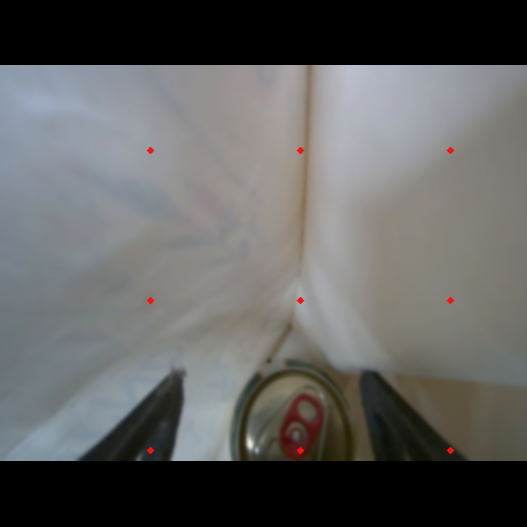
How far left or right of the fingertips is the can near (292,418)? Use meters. right by 0.010 m
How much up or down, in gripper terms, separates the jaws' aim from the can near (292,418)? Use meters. down by 0.023 m
